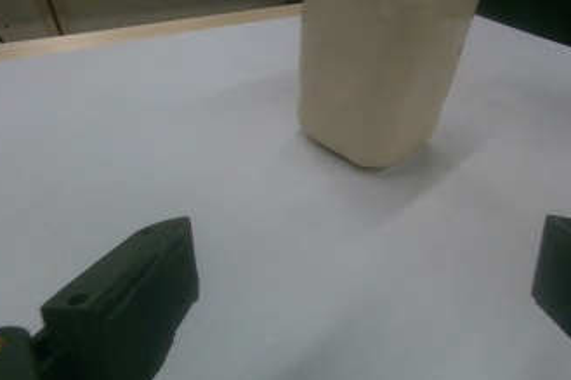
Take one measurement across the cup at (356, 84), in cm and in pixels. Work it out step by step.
Physical size: about 9.5 cm
Opposite edges: (301, 84), (450, 84)
Size in pixels = 450 - 301 = 149 px
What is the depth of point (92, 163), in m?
0.228
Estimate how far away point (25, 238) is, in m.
0.183
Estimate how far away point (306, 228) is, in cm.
20.8
